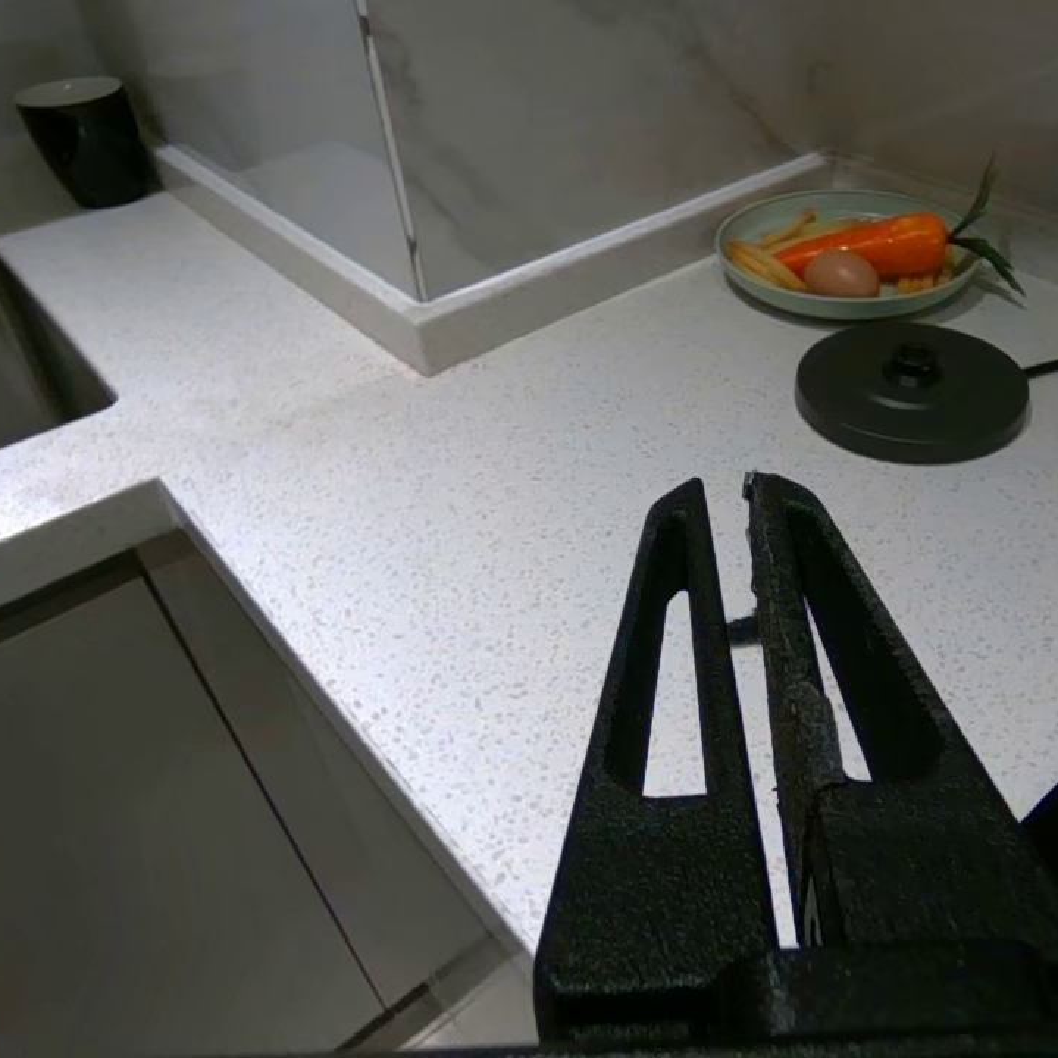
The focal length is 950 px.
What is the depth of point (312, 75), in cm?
55.9
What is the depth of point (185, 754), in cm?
66.4
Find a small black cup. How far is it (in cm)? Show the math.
Position in the image: (78, 115)
Endpoints: (44, 158), (136, 123)
Apparent size = sqrt((136 - 44)**2 + (158 - 123)**2) = 98 px
Actual size ~ 8.4 cm
Depth = focal length * actual size / apparent size = 950 * 8.4 / 98 = 81.4 cm
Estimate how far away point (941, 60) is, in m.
0.679
